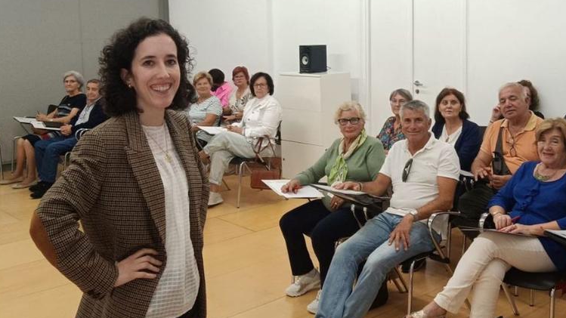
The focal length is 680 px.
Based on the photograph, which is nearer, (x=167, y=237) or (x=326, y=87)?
(x=167, y=237)

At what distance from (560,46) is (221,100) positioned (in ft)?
14.4

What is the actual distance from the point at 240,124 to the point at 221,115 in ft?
1.65

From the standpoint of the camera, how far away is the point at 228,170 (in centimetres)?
711

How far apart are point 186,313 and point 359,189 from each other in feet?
7.78

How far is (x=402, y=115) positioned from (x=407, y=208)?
1.78 feet

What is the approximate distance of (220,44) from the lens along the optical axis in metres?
9.37

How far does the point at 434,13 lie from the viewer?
6603 millimetres

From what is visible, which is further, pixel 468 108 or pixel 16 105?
pixel 16 105

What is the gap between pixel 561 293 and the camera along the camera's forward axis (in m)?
3.56

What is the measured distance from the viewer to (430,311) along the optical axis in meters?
3.38

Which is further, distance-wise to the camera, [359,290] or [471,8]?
[471,8]

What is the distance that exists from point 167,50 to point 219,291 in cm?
300

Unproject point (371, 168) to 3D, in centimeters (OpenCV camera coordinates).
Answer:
(56, 6, 434)

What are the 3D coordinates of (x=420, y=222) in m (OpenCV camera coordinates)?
(0.77, 0.36, 3.79)

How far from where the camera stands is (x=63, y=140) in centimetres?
788

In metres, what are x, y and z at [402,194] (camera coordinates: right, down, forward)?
(0.70, 0.21, 3.95)

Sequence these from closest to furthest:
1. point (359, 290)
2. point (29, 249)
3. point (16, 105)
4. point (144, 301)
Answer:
point (144, 301), point (359, 290), point (29, 249), point (16, 105)

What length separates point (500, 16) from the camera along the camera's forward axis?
5.96 metres

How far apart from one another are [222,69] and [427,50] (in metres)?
3.51

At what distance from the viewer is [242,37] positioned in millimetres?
8990

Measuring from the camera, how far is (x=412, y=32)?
687 centimetres

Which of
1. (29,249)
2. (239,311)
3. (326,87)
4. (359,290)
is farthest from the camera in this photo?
(326,87)
